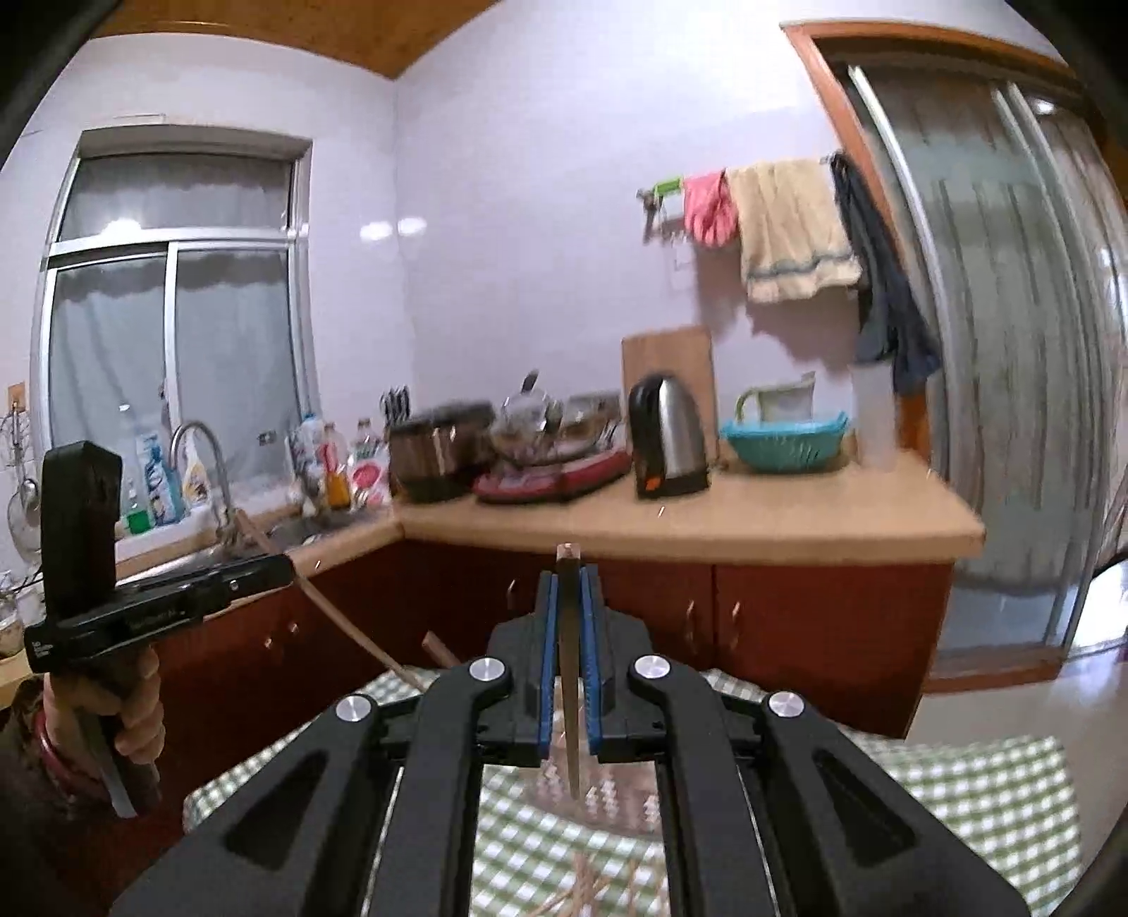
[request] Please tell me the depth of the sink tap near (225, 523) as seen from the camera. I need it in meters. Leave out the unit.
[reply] 0.929
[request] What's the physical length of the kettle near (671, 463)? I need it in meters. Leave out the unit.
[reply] 0.225
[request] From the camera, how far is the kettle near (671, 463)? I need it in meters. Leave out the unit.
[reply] 0.767
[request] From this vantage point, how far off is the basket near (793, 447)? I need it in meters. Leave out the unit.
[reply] 0.752
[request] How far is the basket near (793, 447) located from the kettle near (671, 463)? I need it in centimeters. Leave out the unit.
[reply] 24.9
